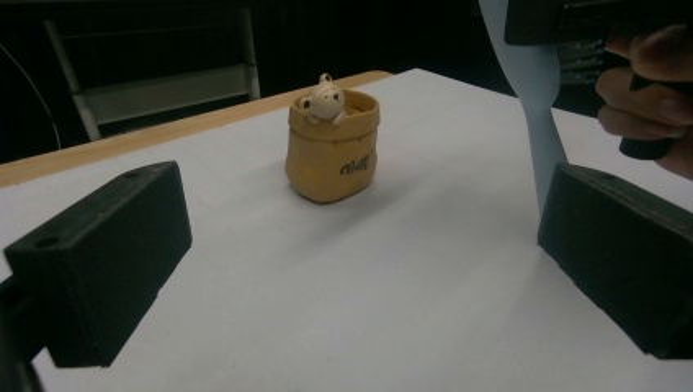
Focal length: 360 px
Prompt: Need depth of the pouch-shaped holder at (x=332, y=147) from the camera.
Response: The camera is 28.2 centimetres from the pouch-shaped holder at (x=332, y=147).

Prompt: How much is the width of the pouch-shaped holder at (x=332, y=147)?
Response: About 7.3 centimetres.

